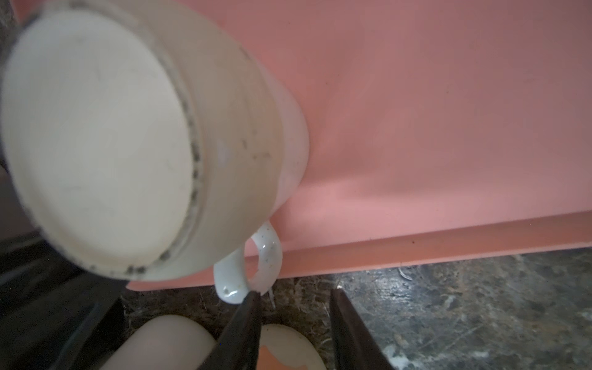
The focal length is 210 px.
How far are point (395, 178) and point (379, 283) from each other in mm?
70

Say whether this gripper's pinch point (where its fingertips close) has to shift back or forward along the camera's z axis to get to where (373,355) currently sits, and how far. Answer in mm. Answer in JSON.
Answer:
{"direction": "back", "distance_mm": 35}

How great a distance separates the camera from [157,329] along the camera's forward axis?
16.6 centimetres

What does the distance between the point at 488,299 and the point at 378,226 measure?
3.16 inches

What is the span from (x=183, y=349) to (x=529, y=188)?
246 millimetres

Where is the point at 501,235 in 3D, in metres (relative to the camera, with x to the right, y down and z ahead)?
(0.114, 0.028, 0.115)

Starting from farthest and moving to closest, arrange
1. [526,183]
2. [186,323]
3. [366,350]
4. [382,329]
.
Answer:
1. [186,323]
2. [382,329]
3. [526,183]
4. [366,350]

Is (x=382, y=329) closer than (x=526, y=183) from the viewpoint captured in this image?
No

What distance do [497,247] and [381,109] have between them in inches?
3.70

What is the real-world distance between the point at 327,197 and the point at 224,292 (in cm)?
7.9

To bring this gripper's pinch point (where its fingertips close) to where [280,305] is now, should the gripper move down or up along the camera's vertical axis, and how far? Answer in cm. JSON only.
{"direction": "down", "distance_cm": 4.0}

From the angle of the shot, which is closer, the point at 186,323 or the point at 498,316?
the point at 498,316

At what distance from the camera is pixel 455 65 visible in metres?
0.11

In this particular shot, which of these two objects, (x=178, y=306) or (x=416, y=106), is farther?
(x=178, y=306)

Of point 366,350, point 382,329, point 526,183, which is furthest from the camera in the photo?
point 382,329

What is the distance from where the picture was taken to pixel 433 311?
0.457 feet

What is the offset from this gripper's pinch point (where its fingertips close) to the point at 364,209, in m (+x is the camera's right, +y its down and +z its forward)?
(0.046, -0.034, 0.040)

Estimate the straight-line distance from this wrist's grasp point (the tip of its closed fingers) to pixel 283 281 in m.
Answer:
0.07

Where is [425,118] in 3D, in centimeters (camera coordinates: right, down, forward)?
(7.4, -3.5, 11.8)

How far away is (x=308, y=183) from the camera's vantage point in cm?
14.0

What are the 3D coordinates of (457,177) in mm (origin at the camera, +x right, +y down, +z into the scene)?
(94, -3, 120)

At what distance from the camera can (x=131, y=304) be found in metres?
0.20

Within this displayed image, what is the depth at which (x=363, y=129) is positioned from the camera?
126mm

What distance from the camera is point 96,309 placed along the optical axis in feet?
0.27

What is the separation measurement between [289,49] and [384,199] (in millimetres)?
105

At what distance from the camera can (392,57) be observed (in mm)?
117

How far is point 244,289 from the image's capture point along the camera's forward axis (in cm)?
9.9
